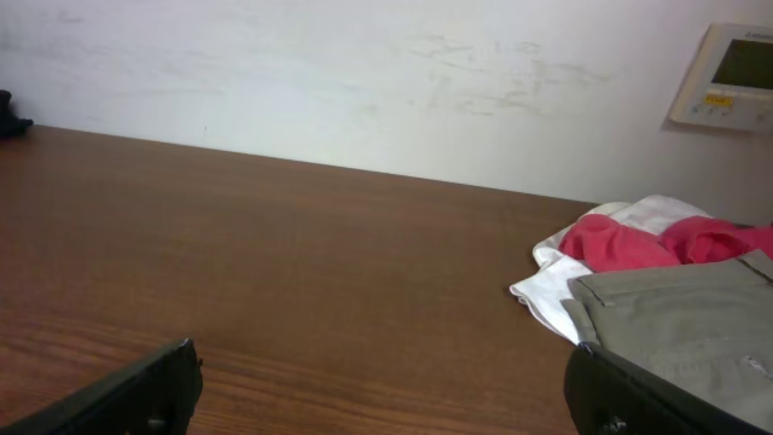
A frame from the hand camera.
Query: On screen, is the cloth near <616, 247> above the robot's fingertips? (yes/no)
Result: yes
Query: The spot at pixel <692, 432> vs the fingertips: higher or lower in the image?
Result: lower
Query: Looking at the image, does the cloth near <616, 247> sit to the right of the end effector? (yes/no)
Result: yes
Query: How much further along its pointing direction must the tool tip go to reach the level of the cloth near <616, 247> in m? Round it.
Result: approx. 0.32 m
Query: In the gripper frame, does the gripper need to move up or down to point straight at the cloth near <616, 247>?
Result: down
